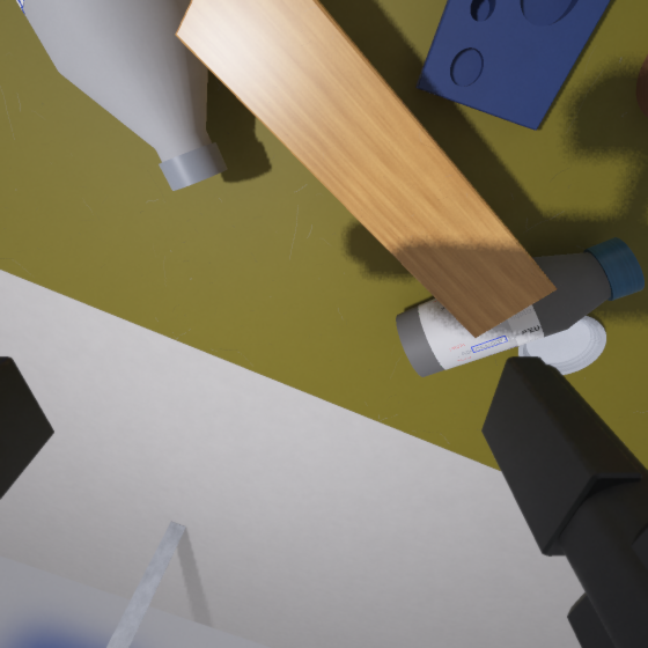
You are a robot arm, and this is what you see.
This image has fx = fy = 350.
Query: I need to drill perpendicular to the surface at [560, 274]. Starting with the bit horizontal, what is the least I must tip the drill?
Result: 33 deg
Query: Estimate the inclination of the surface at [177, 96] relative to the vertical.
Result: 36 deg
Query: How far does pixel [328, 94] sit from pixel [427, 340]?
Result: 13.6 cm
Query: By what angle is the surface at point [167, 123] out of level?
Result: 35 deg
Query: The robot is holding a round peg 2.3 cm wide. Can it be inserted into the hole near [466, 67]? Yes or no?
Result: No
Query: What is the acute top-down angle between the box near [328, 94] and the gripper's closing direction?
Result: 42 deg
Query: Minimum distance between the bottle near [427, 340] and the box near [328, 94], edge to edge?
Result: 0.4 cm
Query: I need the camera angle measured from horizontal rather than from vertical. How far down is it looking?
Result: 55 deg
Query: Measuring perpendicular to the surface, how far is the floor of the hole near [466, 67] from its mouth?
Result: 0.5 cm
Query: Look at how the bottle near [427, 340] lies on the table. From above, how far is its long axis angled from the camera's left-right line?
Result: 33 deg
